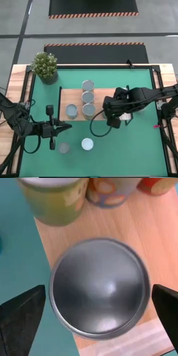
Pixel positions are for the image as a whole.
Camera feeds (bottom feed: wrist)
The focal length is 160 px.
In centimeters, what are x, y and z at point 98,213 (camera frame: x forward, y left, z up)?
(20.7, -1.2, 6.9)

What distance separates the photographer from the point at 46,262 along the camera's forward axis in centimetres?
33.6

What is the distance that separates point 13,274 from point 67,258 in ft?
0.818

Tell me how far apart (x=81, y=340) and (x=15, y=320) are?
0.484ft

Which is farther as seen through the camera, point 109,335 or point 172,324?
point 109,335

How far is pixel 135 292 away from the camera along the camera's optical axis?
12.8 cm

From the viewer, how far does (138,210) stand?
21.5 centimetres

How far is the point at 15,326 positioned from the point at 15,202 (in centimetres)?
32.8

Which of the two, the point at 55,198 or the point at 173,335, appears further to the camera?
the point at 55,198

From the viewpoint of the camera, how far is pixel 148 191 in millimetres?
212

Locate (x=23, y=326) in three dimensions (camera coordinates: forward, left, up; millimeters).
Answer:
(77, 31, -29)

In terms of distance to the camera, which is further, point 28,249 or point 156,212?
point 28,249

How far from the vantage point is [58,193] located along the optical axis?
0.115m

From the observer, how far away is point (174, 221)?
222 mm

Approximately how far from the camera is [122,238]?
8.31 inches

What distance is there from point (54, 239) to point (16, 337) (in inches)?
5.63

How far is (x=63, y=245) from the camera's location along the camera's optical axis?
7.85 inches
